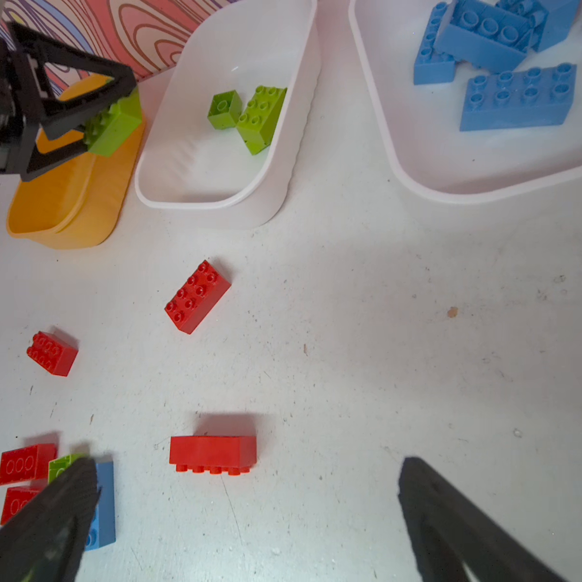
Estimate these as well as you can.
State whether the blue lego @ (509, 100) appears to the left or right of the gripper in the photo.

Right

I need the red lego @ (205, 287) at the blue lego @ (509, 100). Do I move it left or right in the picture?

Right

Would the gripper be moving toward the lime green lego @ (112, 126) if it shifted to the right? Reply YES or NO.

NO

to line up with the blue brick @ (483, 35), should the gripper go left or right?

Right

